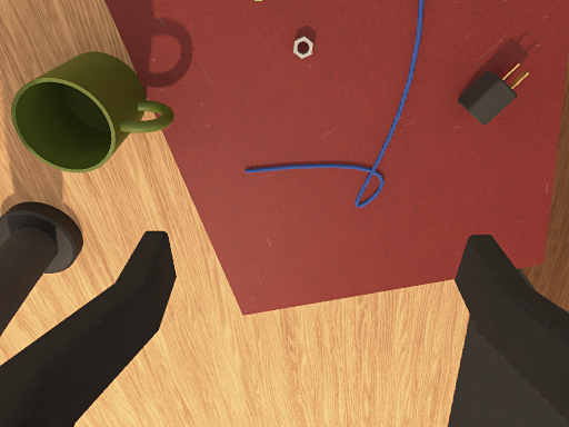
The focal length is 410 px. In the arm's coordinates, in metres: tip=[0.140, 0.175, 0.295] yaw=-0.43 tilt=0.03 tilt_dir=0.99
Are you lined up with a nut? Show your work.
Nut: pixel (306, 52)
Going straight down, the gripper lands at: (299, 63)
Gap right in the picture ≈ 0.005 m
Gap up in the picture ≈ 0.011 m
Picture right, in the arm's axes = (cos(yaw), sin(yaw)) = (cos(-0.43), sin(-0.43)) = (0.909, -0.417)
Picture up, in the arm's axes = (-sin(yaw), cos(yaw)) = (0.417, 0.909)
Move = gap right × picture right + gap up × picture up = 0.005 × (0.909, -0.417) + 0.011 × (0.417, 0.909) = (0.009, 0.008) m
Goal = tip + move = (0.140, 0.175) + (0.009, 0.008) = (0.149, 0.183) m
Distance to move = √(0.009² + 0.008²) = 0.012 m
Lined up (within 0.02 m)? 0.012 < 0.02, so yes
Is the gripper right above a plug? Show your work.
Plug: pixel (490, 95)
Going straight down, the gripper lands at: (299, 63)
Gap right in the picture ≈ 0.165 m
Gap up in the picture ≈ -0.017 m
Picture right, in the arm's axes = (cos(yaw), sin(yaw)) = (cos(-0.43), sin(-0.43)) = (0.909, -0.417)
Picture up, in the arm's axes = (-sin(yaw), cos(yaw)) = (0.417, 0.909)
Move = gap right × picture right + gap up × picture up = 0.165 × (0.909, -0.417) + (-0.017) × (0.417, 0.909) = (0.143, -0.084) m
Goal = tip + move = (0.140, 0.175) + (0.143, -0.084) = (0.283, 0.091) m
Distance to move = √(0.143² + (-0.084)²) = 0.166 m
Lined up (within 0.02 m)? 0.166 ≥ 0.02, so no
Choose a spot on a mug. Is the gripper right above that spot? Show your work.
Mug: pixel (77, 119)
Going straight down, the gripper lands at: (299, 63)
Gap right in the picture ≈ -0.213 m
Gap up in the picture ≈ -0.053 m
Picture right, in the arm's axes = (cos(yaw), sin(yaw)) = (cos(-0.43), sin(-0.43)) = (0.909, -0.417)
Picture up, in the arm's axes = (-sin(yaw), cos(yaw)) = (0.417, 0.909)
Move = gap right × picture right + gap up × picture up = -0.213 × (0.909, -0.417) + (-0.053) × (0.417, 0.909) = (-0.216, 0.041) m
Goal = tip + move = (0.140, 0.175) + (-0.216, 0.041) = (-0.076, 0.216) m
Distance to move = √((-0.216)² + 0.041²) = 0.220 m
Lined up (within 0.02 m)? 0.220 ≥ 0.02, so no
